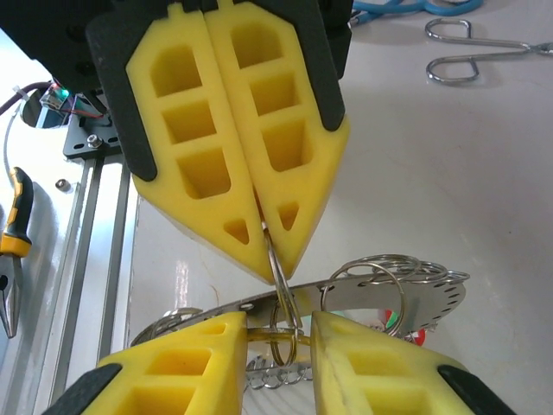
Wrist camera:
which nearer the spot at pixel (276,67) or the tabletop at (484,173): The spot at pixel (276,67)
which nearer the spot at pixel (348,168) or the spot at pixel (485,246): The spot at pixel (485,246)
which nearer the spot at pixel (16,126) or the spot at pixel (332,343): The spot at pixel (332,343)
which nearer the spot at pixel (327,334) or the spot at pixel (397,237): The spot at pixel (327,334)
